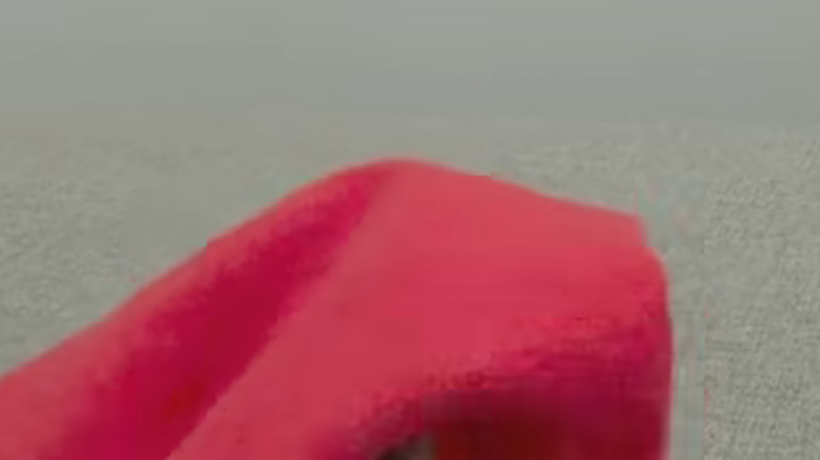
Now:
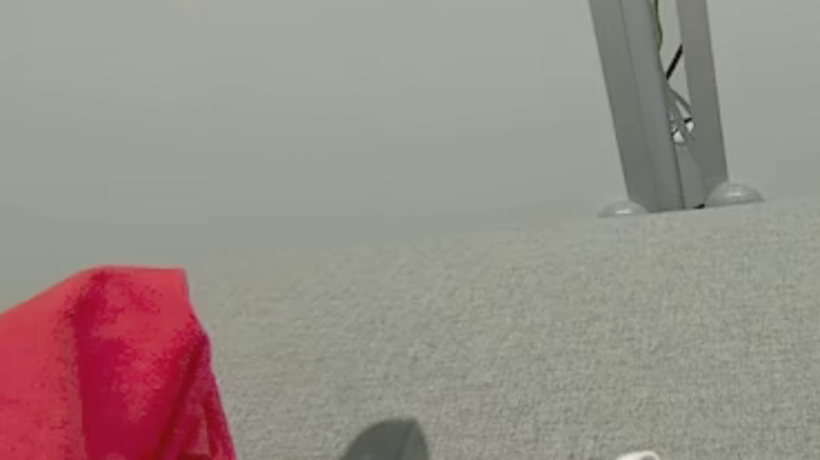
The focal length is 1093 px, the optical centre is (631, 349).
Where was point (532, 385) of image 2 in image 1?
[798, 356]
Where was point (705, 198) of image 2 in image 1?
out of view
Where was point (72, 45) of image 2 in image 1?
out of view
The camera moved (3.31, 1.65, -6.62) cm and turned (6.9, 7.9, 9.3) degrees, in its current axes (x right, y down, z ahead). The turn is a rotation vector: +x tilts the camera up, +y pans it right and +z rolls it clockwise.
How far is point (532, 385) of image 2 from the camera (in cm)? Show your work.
In image 1: (798, 356)
Lens distortion: small
With the camera's turn undone = (798, 356) rotated by (-6.9, -7.9, -9.3) degrees = (657, 472)
Disparity in x = 657 - 532 = 125 px
Pixels from centre = 657 - 631 = 26 px
Depth = (focal length * move right - pixels from centre * move ahead) / disparity = (1093 * 3.31 - 26 * (-6.62)) / 125 = (3617.83 - (-172.12)) / 125 = 3789.95 / 125 = 30.3 cm
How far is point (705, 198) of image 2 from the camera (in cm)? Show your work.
In image 1: out of view, so can't triangulate
Estimated depth: about 71.2 cm
